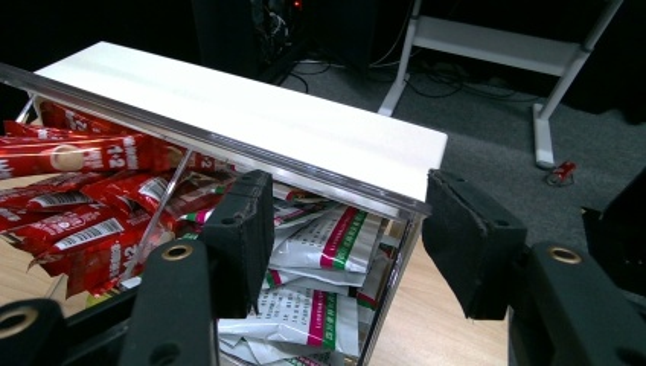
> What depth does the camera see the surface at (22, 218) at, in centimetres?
18.6 cm
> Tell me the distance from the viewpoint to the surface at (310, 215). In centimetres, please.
18.3 cm
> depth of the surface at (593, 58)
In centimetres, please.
158.7 cm
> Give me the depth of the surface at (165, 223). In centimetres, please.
19.4 cm
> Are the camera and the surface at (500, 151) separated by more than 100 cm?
yes
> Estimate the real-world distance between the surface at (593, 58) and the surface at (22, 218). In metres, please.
2.129 m
